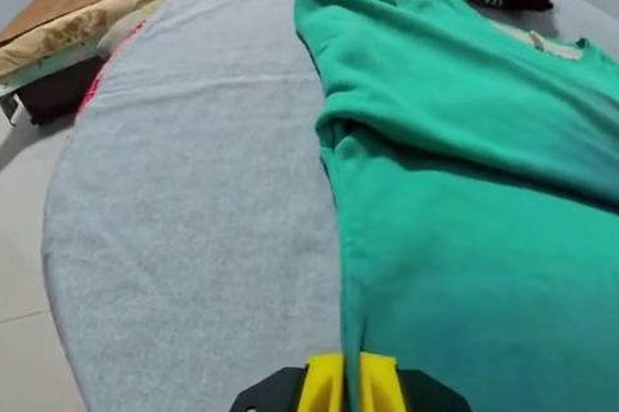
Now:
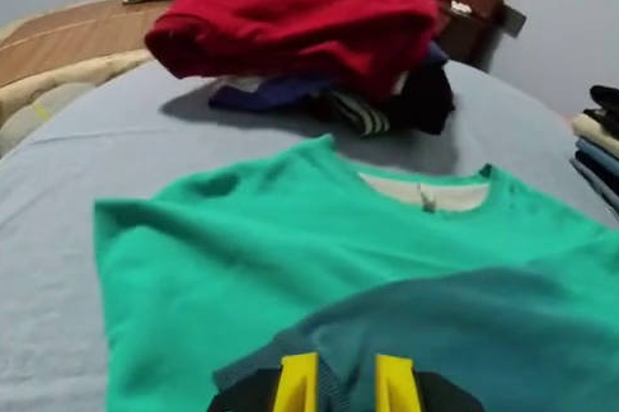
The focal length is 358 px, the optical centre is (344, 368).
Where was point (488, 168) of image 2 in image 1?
[583, 40]
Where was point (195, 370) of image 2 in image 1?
[390, 69]
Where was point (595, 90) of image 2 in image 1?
out of view
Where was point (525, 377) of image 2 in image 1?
out of view
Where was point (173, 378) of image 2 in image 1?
[375, 67]
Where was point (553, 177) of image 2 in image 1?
out of view
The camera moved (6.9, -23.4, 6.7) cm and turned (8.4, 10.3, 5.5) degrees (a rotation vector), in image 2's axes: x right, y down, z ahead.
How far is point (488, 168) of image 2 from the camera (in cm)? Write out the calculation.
Same point in image 1: (583, 40)
Lens distortion: too large to triangulate
Depth by eye ≈ 42.9 cm
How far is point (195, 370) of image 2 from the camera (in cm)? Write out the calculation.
Same point in image 1: (390, 69)
Lens distortion: too large to triangulate
Depth by eye ≈ 23.1 cm
